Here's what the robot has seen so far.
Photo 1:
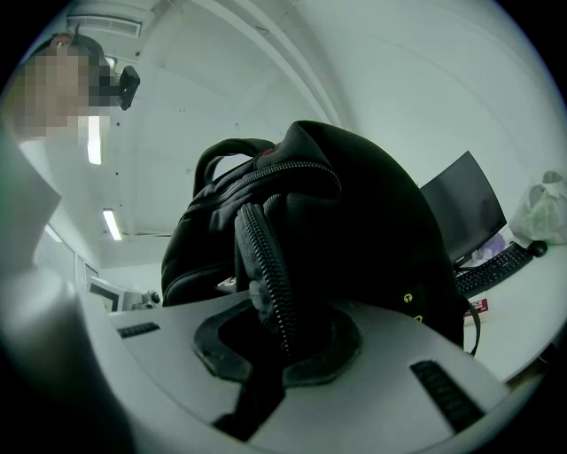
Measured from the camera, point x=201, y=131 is 5 ft away.
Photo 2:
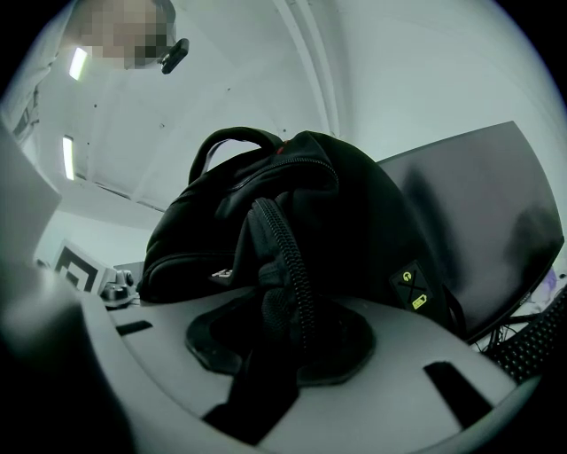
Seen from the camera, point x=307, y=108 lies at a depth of 6 ft.
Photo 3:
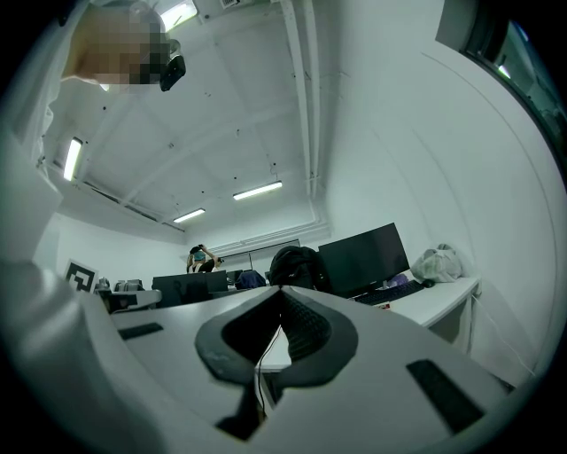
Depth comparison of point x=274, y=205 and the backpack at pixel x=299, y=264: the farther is point x=274, y=205.
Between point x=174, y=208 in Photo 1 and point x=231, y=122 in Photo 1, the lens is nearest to point x=231, y=122 in Photo 1.
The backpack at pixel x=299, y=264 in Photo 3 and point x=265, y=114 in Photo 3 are 7 ft apart.
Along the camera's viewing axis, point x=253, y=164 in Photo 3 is 9 ft out.
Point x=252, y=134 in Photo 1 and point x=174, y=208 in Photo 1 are 8 ft apart.
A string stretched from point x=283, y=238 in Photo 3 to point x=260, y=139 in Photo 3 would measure 9 ft.
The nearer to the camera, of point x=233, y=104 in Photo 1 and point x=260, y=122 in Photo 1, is point x=233, y=104 in Photo 1.
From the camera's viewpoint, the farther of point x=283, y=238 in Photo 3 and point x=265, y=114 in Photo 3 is point x=283, y=238 in Photo 3.
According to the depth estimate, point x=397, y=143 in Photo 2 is 3 ft from the camera.
